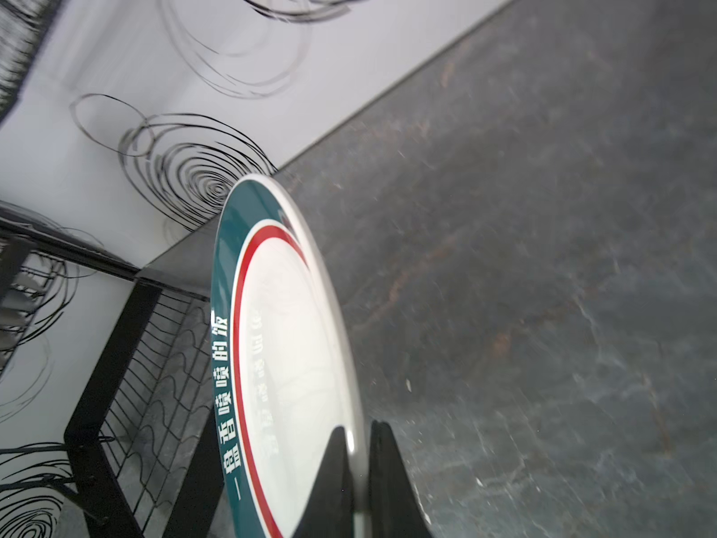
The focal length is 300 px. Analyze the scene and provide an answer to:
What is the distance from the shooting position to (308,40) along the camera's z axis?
0.422 metres

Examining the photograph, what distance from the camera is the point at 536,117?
284 mm

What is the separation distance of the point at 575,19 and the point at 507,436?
36.6cm

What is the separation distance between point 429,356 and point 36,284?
92.1cm

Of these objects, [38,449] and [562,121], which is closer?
[562,121]

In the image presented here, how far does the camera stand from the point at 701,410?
167 mm

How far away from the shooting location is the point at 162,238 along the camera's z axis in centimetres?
77.3

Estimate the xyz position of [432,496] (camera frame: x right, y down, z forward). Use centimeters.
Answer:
(5.6, 16.2, 22.9)

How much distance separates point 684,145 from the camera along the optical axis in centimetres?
21.1

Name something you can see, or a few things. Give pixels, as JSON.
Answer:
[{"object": "black wire dish rack", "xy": [92, 387]}]

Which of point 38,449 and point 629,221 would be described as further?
point 38,449

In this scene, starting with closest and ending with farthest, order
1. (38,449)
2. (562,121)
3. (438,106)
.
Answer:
(562,121)
(438,106)
(38,449)

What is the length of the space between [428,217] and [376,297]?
3.84 inches

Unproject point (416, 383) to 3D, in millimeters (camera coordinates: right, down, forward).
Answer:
(51, 95, 267)

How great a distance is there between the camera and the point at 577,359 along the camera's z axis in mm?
207

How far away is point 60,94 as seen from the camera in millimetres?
471

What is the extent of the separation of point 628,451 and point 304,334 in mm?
201

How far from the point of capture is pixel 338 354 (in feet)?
0.261
